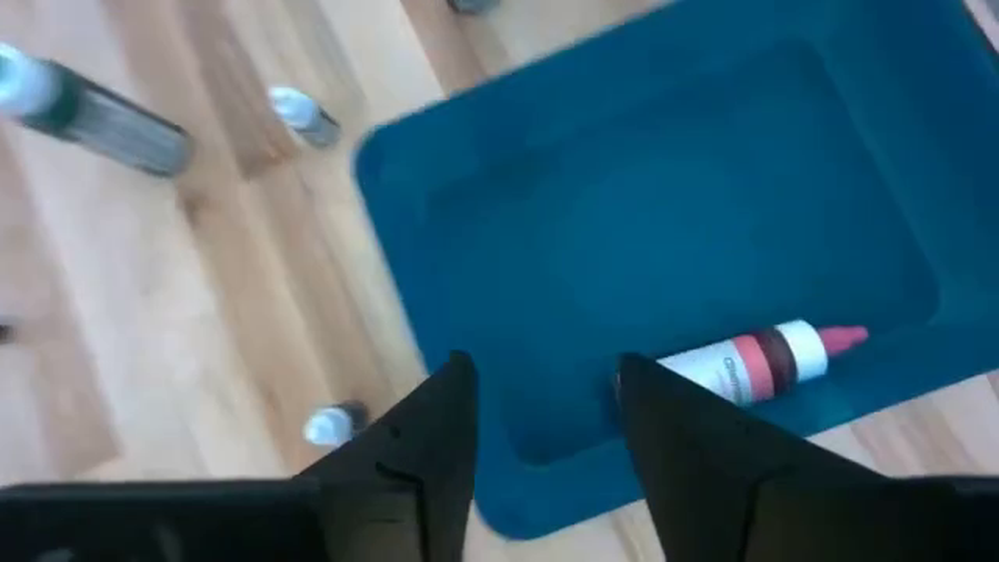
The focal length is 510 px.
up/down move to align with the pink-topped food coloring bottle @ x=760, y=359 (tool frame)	5.6 centimeters down.
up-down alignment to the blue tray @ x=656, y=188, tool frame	0.8 centimeters up.
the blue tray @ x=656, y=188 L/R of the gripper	Right.
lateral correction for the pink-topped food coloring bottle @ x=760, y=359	Right.
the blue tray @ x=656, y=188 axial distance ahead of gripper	18.0 centimeters.
